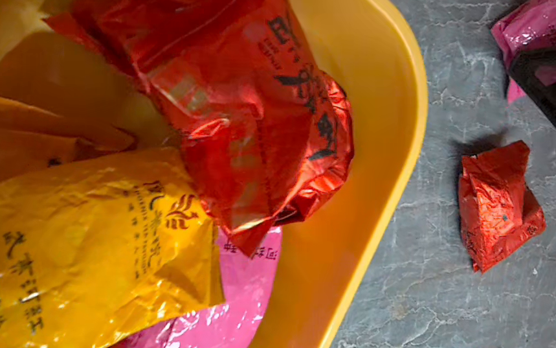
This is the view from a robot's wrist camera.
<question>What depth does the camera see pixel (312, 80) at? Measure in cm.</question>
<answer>roughly 14.0 cm</answer>
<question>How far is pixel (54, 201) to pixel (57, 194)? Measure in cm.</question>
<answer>roughly 0.2 cm</answer>
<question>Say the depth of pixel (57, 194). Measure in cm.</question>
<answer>roughly 12.6 cm</answer>
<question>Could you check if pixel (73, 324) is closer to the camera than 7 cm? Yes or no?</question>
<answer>no</answer>
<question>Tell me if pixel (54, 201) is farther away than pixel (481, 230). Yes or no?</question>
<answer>no</answer>
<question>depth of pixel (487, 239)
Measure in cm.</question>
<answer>roughly 28.9 cm</answer>
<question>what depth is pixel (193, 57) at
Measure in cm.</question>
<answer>roughly 13.2 cm</answer>
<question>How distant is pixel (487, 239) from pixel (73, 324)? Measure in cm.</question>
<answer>roughly 25.2 cm</answer>
